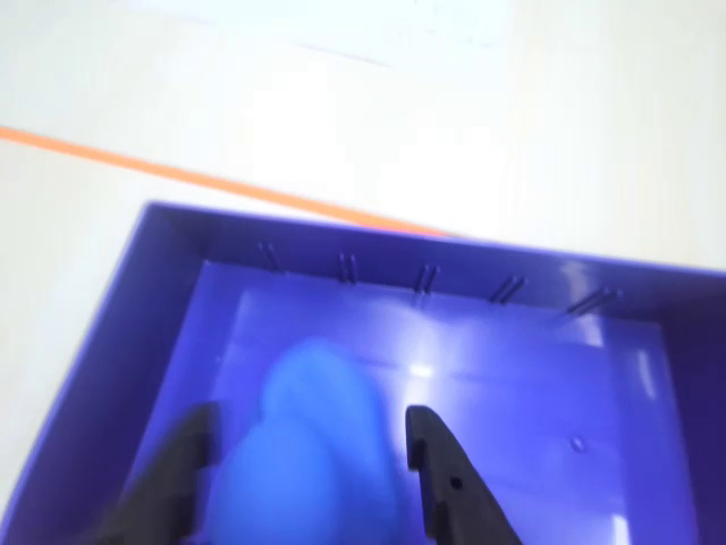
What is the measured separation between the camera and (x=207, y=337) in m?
0.202

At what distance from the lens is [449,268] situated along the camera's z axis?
7.13 inches

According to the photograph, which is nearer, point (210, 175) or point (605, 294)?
point (605, 294)

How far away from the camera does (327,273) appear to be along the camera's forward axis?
8.17 inches

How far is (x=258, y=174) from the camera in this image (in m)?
0.246

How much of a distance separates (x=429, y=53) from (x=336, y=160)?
0.412 ft

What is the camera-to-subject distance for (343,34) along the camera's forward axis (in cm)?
30.7

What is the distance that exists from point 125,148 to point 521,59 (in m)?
0.285

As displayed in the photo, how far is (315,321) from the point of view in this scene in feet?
0.665

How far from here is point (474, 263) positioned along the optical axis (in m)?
0.174

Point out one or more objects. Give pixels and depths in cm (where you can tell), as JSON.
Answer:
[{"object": "blue box", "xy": [376, 268], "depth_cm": 19.4}, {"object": "blue duck", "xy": [302, 455]}]

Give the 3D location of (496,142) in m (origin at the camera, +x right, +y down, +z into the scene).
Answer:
(0.105, -0.099, 0.250)

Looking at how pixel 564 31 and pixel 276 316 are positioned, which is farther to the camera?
pixel 564 31

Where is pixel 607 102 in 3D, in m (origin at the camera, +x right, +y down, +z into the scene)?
(0.186, -0.131, 0.264)

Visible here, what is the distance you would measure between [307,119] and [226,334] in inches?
6.20

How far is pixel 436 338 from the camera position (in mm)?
195

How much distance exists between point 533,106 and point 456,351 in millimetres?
186
